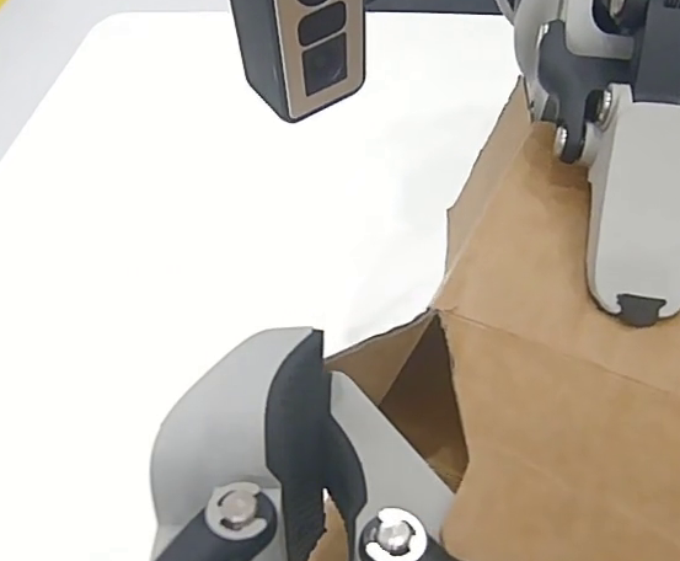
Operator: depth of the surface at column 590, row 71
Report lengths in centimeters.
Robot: 15.3
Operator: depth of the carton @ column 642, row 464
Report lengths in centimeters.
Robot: 11.0
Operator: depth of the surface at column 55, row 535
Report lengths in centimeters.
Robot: 35.0
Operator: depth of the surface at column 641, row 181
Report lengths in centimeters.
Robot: 13.4
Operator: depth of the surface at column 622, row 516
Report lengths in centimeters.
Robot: 10.3
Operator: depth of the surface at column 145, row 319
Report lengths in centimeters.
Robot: 43.6
